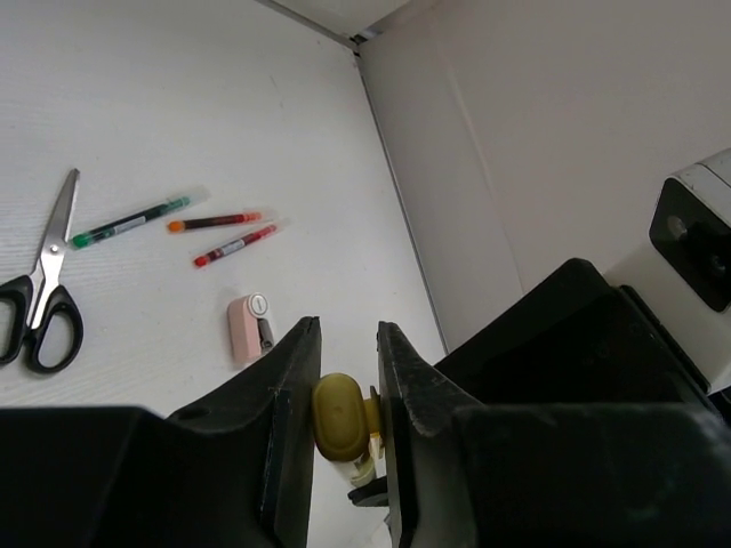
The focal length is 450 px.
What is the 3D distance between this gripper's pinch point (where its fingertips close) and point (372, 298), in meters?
0.51

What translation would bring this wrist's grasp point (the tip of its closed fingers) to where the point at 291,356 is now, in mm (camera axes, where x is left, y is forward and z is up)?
(13, -43, -2)

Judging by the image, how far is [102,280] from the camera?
13.43 inches

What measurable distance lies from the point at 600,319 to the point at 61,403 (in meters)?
0.33

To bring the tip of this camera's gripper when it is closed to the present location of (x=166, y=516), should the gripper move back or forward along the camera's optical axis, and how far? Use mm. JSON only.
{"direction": "back", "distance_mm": 105}

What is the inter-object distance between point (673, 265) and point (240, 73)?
0.52 metres

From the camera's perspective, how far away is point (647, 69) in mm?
656

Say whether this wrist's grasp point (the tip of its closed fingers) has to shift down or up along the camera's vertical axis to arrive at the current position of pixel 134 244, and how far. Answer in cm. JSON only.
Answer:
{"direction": "up", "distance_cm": 4.6}

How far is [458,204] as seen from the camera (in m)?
0.84

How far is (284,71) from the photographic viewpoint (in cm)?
61.2

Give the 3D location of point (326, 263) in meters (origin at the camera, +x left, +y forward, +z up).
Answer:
(0.056, 0.583, 0.022)

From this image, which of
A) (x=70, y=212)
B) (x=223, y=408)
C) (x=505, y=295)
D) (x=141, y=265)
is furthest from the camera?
(x=505, y=295)

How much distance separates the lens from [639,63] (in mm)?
659

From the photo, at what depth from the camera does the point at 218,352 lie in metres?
0.41

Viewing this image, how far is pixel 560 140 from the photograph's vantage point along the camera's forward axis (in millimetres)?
736

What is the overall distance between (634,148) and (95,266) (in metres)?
0.73

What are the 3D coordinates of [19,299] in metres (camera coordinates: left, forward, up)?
(0.229, 0.290, -0.013)

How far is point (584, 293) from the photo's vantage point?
0.17m

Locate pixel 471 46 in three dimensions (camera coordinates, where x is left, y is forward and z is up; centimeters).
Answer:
(-18.2, 78.7, 41.5)

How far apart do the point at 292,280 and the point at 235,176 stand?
0.13m

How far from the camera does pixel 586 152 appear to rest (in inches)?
28.31

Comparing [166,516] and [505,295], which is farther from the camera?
[505,295]

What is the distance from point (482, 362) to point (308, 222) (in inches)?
16.79

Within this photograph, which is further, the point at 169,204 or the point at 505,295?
the point at 505,295

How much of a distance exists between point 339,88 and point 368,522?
0.64 metres

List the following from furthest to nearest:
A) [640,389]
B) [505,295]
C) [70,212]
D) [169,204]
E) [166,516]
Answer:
[505,295]
[169,204]
[70,212]
[640,389]
[166,516]

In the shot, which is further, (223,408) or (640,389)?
(640,389)
